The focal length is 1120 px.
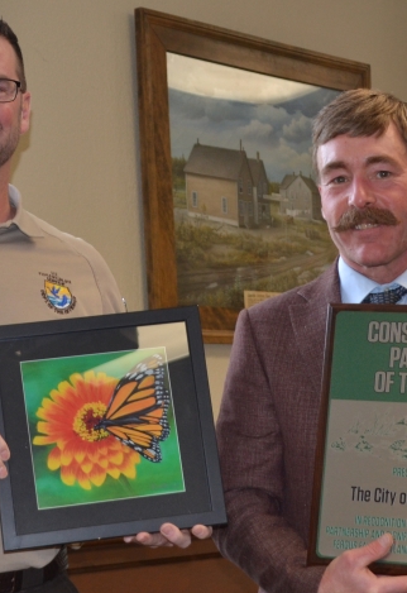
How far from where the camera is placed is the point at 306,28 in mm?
4059

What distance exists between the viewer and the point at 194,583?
3092 millimetres

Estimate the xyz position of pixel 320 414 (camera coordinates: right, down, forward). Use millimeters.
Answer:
(178, 179, 1705)

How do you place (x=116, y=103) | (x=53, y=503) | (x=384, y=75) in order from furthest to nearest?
(x=384, y=75), (x=116, y=103), (x=53, y=503)

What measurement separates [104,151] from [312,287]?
1510 mm

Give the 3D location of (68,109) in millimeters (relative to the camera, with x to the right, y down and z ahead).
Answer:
(-391, -544, 3259)

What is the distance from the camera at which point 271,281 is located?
148 inches

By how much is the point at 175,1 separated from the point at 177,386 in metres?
2.09

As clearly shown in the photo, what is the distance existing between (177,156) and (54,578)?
1.86 m

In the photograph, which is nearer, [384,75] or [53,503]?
[53,503]

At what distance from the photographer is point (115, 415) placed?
5.88 ft

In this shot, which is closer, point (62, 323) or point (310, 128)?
point (62, 323)

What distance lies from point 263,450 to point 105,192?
1.65 metres

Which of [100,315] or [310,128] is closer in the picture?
[100,315]

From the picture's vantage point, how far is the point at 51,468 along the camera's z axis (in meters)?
1.75

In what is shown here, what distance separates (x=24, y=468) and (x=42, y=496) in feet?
0.17

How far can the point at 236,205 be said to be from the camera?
3.69 meters

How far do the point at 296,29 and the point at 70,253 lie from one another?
2.22m

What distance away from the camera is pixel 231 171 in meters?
3.68

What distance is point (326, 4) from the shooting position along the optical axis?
4.15 m

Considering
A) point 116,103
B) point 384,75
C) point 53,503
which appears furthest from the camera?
point 384,75

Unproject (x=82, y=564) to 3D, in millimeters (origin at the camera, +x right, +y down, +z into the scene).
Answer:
(-307, 682, 2868)

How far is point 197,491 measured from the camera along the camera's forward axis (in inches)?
69.6
